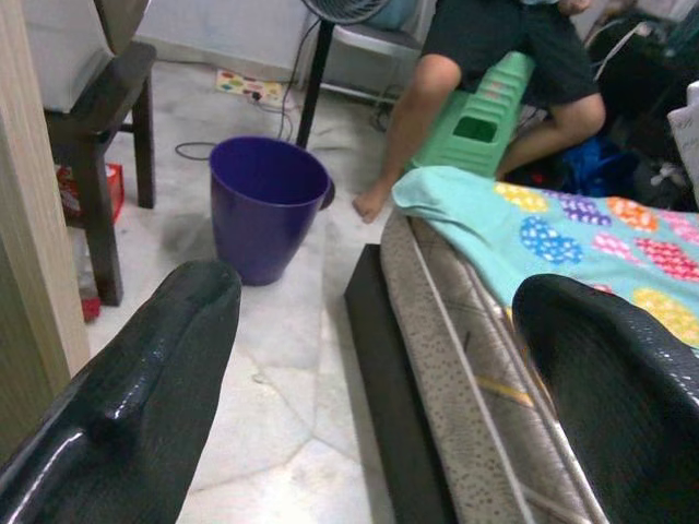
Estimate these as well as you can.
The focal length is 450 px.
From where the camera stands, is the point at (x=75, y=159) or the point at (x=383, y=246) closer? Use a full sentence.
Answer: Of the point at (x=75, y=159) and the point at (x=383, y=246), the one in front from the camera's view is the point at (x=75, y=159).
For this image, determine the depth of the point at (x=270, y=421). I need it in inches. Use a full sentence.
Answer: From the look of it, the point at (x=270, y=421) is 36.6 inches from the camera.
Please give distance of the point at (x=232, y=492) from the point at (x=671, y=388). I need it in inches. Use a full sentence.
Answer: From the point at (x=232, y=492) to the point at (x=671, y=388) it is 35.2 inches.
For this image, determine the depth of the point at (x=154, y=370). I need it in inches. Use a full sentence.
Answer: Measured from the camera, the point at (x=154, y=370) is 2.4 inches away.
How far is the point at (x=370, y=459) from where the picture was taken? I need it in inches. Use a full sentence.
Answer: The point at (x=370, y=459) lies at roughly 36.5 inches from the camera.
Find which of the point at (x=232, y=492) and the point at (x=671, y=388) lies farther from the camera. Use a full sentence.
Answer: Comparing the point at (x=232, y=492) with the point at (x=671, y=388), the object at greater depth is the point at (x=232, y=492).
